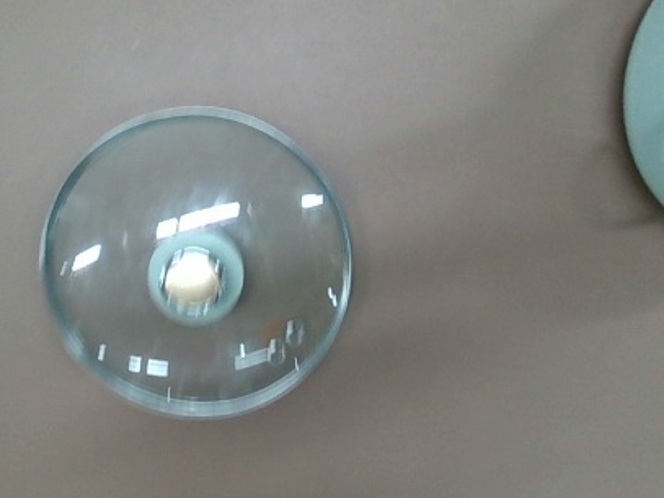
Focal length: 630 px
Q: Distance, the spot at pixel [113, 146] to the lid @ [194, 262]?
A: 108 mm
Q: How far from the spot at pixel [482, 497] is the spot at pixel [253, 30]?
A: 425 mm
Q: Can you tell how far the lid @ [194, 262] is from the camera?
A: 458 mm
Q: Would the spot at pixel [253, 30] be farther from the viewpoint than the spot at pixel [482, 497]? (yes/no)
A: No
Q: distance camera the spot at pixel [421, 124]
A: 491 mm
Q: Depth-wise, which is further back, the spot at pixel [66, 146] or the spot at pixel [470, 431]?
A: The spot at pixel [470, 431]
